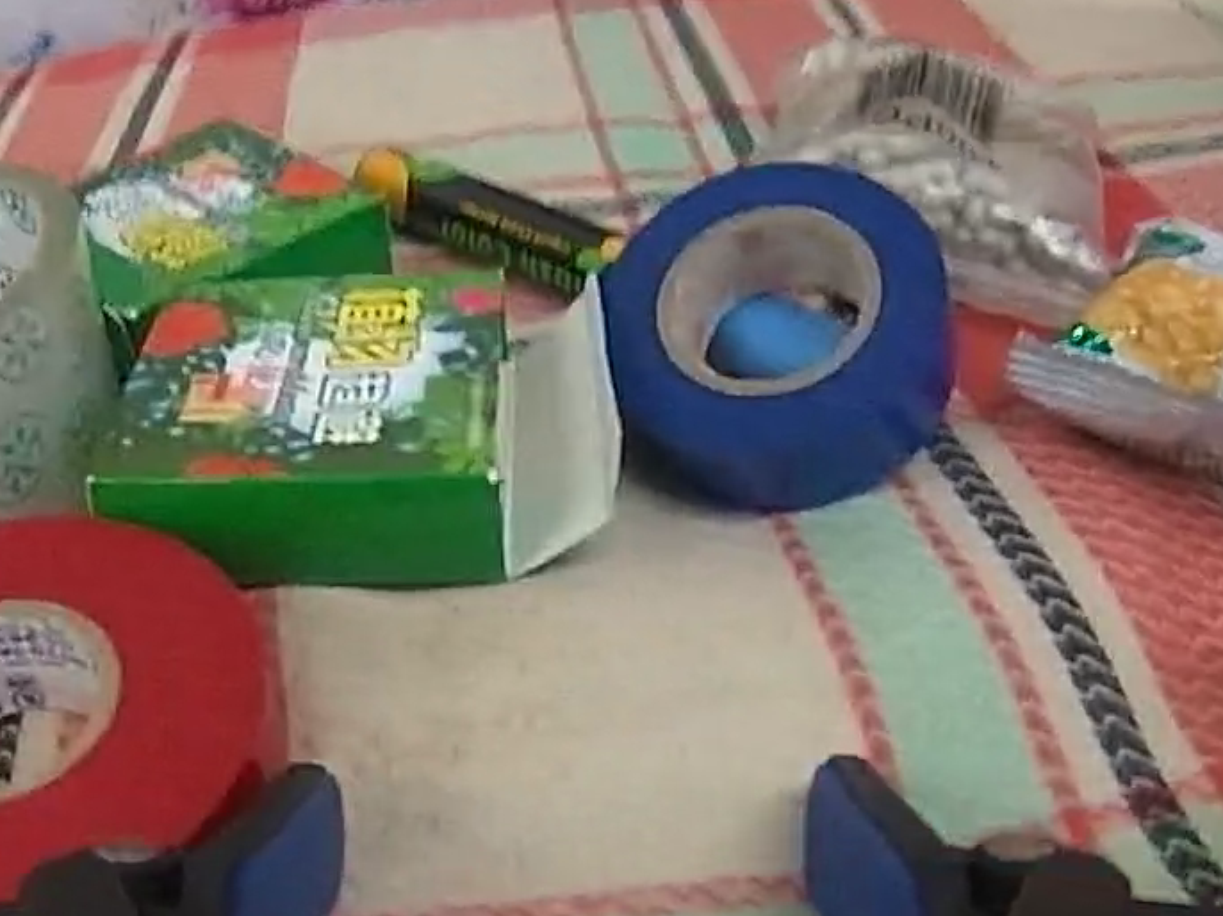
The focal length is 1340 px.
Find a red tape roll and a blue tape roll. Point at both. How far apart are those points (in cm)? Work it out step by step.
Red tape roll: at (11, 697), depth ~ 15.4 cm
Blue tape roll: at (833, 432), depth ~ 19.2 cm
Gap across the image ~ 11.3 cm
Depth gap = 19.2 - 15.4 = 3.8 cm
Distance = sqrt(gap across the image**2 + depth gap**2) = sqrt(11.3**2 + 3.8**2) = 11.9 cm
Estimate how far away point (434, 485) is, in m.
0.181
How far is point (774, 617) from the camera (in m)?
0.185
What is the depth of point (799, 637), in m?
0.181
